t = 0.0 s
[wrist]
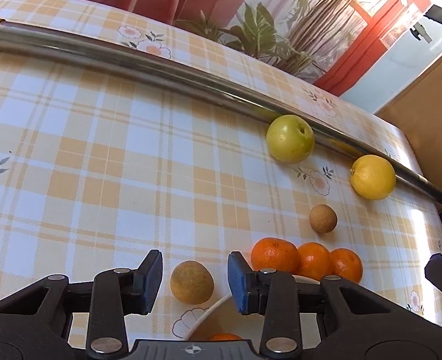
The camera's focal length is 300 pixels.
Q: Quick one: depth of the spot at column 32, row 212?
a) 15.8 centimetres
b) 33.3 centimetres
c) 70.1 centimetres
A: a)
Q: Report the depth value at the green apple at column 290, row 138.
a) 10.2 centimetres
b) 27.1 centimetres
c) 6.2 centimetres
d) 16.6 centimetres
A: b)
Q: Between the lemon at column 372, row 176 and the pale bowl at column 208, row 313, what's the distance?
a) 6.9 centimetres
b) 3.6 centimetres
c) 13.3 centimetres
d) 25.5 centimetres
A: d)
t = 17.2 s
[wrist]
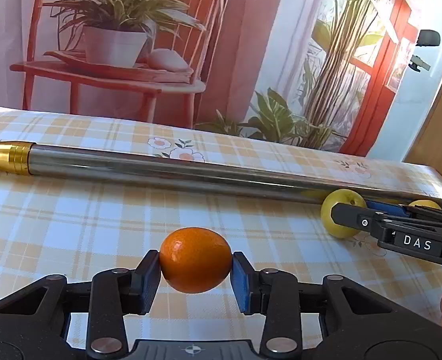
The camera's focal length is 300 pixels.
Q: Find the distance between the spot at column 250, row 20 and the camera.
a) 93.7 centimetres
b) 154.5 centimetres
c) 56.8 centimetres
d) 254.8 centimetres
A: c)
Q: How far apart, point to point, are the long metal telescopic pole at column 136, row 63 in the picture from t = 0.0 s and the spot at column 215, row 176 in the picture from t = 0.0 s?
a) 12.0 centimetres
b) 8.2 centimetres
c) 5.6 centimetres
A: a)
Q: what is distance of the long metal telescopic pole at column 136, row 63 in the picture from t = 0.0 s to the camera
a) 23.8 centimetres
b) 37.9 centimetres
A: a)
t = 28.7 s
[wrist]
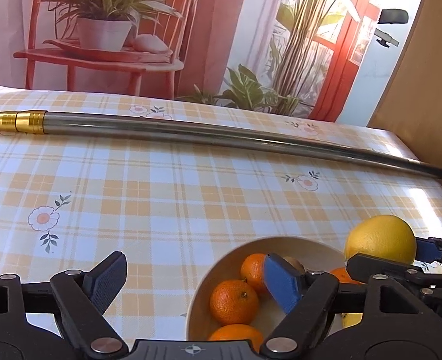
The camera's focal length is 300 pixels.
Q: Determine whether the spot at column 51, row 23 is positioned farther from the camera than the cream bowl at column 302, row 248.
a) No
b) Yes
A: b)
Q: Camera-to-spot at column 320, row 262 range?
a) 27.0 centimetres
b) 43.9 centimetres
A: a)
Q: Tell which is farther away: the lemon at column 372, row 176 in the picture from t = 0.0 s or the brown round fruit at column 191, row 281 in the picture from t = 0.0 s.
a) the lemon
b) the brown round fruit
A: a)
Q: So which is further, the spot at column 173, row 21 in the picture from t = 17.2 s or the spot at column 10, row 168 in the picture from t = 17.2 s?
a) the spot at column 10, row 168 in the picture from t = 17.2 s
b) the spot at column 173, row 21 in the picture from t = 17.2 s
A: b)
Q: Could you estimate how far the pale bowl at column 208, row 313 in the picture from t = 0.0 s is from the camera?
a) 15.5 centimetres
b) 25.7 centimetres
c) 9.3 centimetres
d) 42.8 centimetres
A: a)
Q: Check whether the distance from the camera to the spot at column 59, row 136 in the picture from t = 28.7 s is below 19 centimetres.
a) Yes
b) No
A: b)
